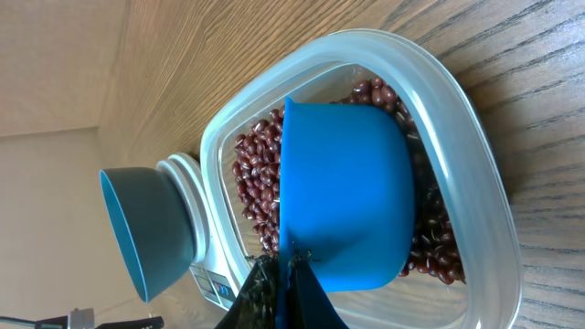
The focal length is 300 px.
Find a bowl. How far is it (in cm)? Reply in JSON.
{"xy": [147, 211], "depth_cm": 30.5}
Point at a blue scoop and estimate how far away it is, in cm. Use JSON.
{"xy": [345, 172], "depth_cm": 10.4}
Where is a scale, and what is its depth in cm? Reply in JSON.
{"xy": [214, 277], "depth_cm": 38.5}
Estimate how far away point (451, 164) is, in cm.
7.2
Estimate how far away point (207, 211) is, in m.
0.34
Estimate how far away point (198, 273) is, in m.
0.44
